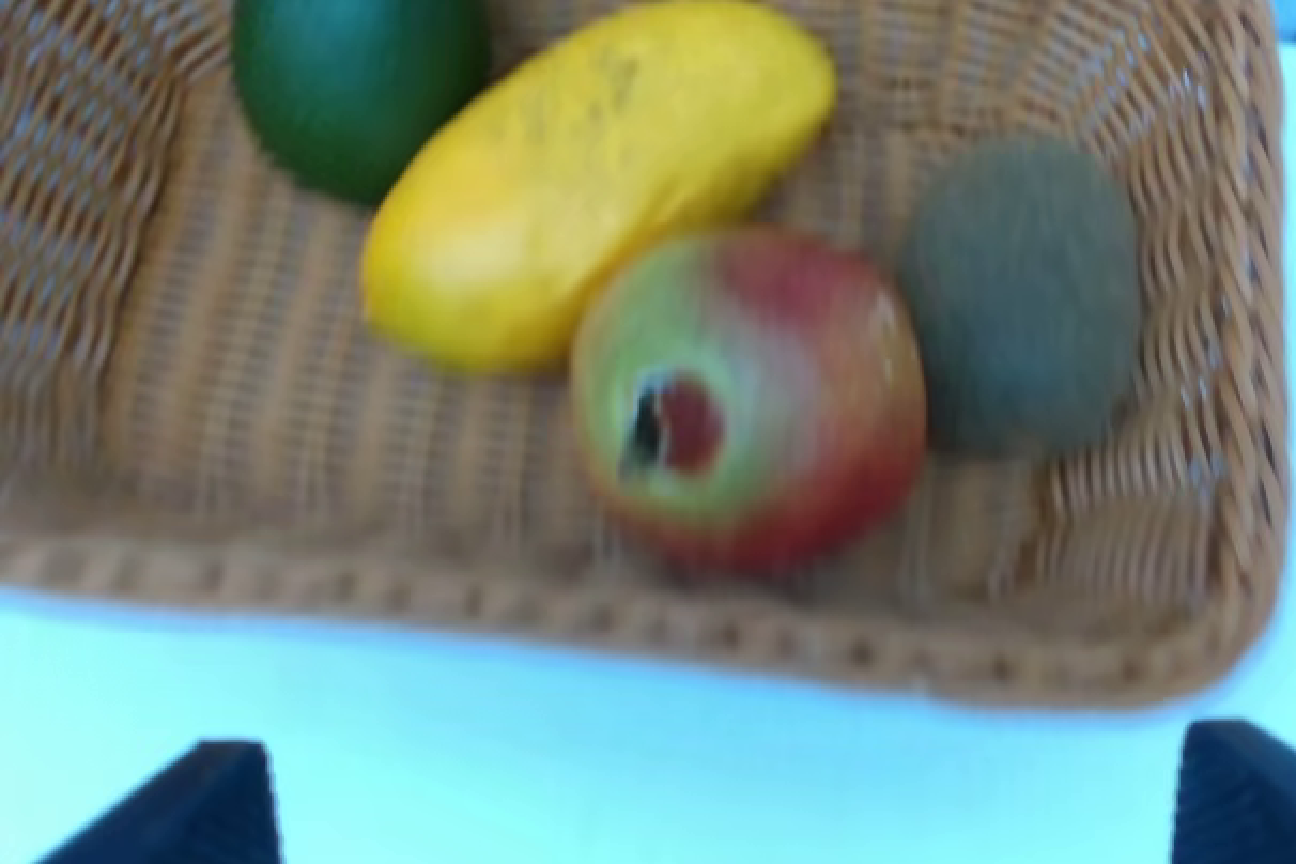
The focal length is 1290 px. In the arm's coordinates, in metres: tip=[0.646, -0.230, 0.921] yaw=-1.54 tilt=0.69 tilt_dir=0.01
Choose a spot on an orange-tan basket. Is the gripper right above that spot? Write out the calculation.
Orange-tan basket: pixel (217, 445)
Where the gripper would land: (689, 842)
Error right in the picture: about -0.117 m
Error up in the picture: about 0.096 m
Picture right, in the arm's axes = (cos(yaw), sin(yaw)) = (cos(-1.54), sin(-1.54)) = (0.031, -1.000)
Picture up, in the arm's axes = (-sin(yaw), cos(yaw)) = (1.000, 0.031)
Move = error right * picture right + error up * picture up = -0.117 * (0.031, -1.000) + 0.096 * (1.000, 0.031) = (0.092, 0.120) m
Goal = tip + move = (0.646, -0.230) + (0.092, 0.120) = (0.738, -0.110) m
Length of the move = sqrt(0.092^2 + 0.120^2) = 0.151 m
Lined up (within 0.02 m)? 0.151 >= 0.02, so no
